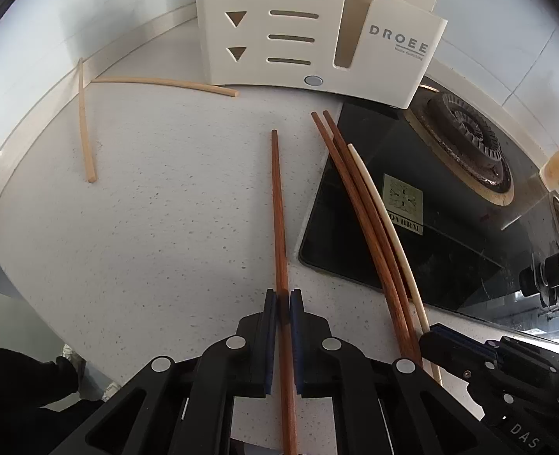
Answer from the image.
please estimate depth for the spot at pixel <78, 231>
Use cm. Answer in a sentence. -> Seen from the camera, the spot at pixel <78, 231> lies at a depth of 12.8cm.
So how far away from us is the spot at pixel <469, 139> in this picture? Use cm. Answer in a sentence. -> The range from the camera to the spot at pixel <469, 139> is 18.4cm.
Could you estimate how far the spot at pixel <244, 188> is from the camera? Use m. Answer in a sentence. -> Seen from the camera, the spot at pixel <244, 188> lies at a depth of 0.156m.
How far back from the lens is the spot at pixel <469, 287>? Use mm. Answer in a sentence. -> Measured from the camera, the spot at pixel <469, 287> is 138mm away.
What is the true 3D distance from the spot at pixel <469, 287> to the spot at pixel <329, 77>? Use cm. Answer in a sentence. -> The Euclidean distance from the spot at pixel <469, 287> to the spot at pixel <329, 77> measures 21.3cm.
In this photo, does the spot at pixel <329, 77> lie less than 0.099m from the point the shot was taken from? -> No
